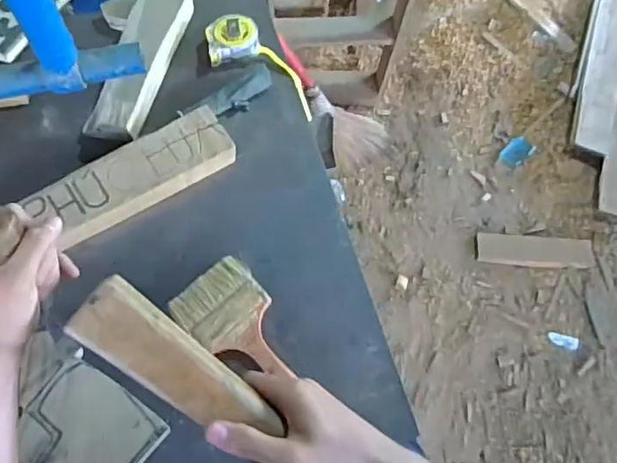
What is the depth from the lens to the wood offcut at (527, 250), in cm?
143.1
